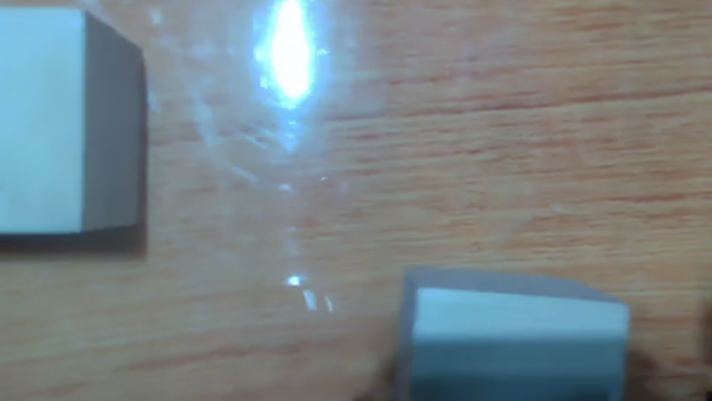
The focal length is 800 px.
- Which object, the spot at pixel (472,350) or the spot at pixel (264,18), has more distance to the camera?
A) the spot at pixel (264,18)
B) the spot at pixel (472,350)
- A
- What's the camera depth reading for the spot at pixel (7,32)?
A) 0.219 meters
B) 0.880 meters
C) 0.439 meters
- A
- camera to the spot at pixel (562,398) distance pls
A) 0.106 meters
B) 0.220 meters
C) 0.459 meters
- B
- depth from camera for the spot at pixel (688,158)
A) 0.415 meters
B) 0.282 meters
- B
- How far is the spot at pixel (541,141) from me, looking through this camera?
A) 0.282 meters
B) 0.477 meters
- A
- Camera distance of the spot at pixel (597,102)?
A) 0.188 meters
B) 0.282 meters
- B
